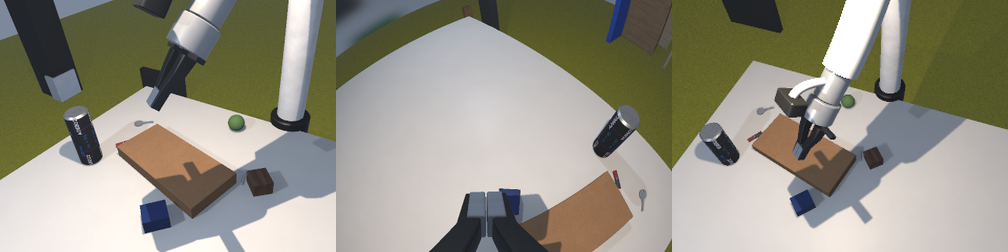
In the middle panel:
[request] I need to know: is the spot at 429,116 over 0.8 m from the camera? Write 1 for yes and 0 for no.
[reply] 0
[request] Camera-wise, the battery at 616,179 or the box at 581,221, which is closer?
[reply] box
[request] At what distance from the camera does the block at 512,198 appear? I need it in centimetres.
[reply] 30.3
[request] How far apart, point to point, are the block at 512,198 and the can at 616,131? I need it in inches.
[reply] 9.0
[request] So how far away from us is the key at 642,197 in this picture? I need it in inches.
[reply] 11.7
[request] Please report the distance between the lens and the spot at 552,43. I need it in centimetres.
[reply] 187.1
